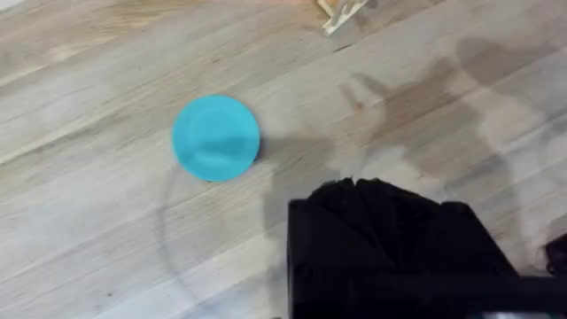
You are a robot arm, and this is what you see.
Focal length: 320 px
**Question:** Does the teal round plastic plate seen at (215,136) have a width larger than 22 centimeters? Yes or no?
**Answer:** No.

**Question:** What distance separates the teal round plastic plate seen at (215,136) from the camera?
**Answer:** 42.9 centimeters.

